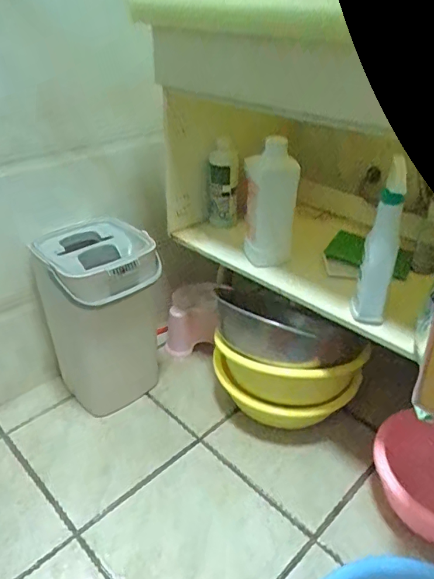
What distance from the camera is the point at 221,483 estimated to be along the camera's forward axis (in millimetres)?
885

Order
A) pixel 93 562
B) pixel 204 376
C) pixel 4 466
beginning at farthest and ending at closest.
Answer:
pixel 204 376
pixel 4 466
pixel 93 562

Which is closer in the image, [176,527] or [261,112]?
[176,527]

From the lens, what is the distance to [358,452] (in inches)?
37.12

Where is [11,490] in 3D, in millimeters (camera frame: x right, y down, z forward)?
(-390, 382, 869)

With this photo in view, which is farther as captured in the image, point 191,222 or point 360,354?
point 191,222

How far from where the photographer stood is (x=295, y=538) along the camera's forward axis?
80.7 cm

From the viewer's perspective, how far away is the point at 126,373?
3.441 ft

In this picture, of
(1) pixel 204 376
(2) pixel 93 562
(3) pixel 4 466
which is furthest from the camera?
(1) pixel 204 376

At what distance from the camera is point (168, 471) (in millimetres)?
907

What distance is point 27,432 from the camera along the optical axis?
97.6 cm

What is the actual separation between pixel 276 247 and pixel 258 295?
432mm

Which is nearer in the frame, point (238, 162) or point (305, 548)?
point (305, 548)

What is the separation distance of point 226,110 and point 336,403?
63.6 cm

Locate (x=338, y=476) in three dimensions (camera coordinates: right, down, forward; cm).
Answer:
(24.3, 37.3, 91.0)

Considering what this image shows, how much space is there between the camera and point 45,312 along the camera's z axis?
0.906 meters

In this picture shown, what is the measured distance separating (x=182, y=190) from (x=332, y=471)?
654mm

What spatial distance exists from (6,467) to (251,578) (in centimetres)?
51.9

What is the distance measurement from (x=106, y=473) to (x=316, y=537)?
16.35 inches

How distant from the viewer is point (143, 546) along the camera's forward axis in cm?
78.8

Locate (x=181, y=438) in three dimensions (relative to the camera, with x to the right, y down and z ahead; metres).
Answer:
(-0.075, 0.314, 0.966)

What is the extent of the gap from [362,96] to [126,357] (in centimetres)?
78.9

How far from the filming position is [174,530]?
812 millimetres
